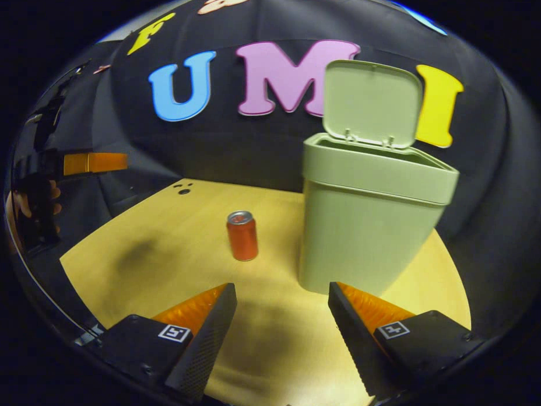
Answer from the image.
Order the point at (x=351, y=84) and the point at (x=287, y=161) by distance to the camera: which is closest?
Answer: the point at (x=351, y=84)
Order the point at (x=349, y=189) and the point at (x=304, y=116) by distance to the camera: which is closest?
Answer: the point at (x=349, y=189)
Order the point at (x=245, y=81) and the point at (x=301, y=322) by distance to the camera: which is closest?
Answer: the point at (x=301, y=322)
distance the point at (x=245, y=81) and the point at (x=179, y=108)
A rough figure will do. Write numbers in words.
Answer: twenty-seven centimetres
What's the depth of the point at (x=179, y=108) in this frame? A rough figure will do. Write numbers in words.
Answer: fifty-three centimetres
